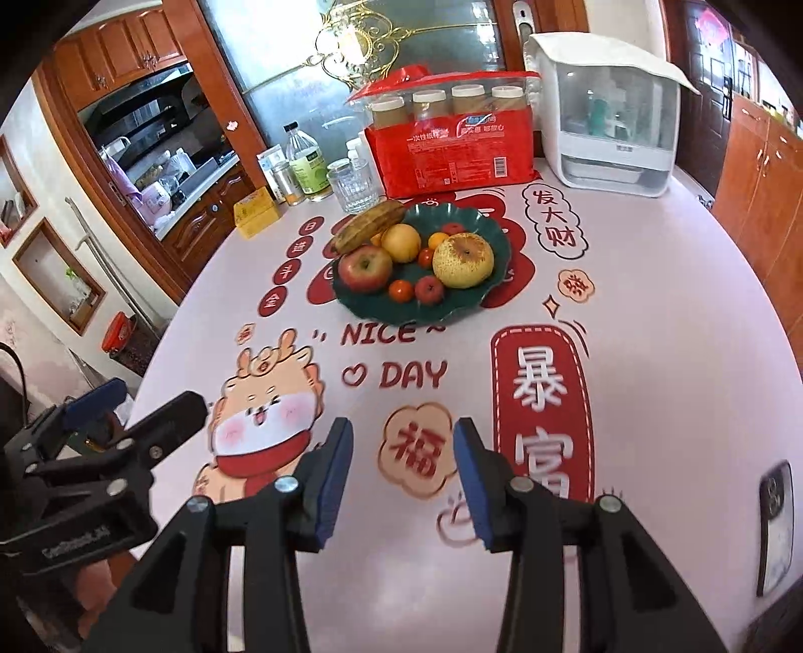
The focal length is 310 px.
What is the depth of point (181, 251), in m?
1.17
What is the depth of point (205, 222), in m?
1.30
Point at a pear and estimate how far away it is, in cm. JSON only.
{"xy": [463, 261], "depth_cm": 32.1}
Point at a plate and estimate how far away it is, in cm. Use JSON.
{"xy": [402, 314], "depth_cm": 35.3}
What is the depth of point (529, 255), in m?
0.38
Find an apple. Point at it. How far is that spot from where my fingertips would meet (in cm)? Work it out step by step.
Where the fingertips would meet: at (405, 430), depth ≈ 12.9 cm
Apple: at (365, 269), depth ≈ 36.1 cm
Forward = object depth − fingertip depth = 36.1 − 12.9 = 23.2 cm
Right of the fingertips ≈ -4.6 cm
Down from the fingertips ≈ -12.8 cm
Total distance = √(forward² + right² + down²) = √(23.2² + (-4.6)² + (-12.8)²) = 26.9 cm
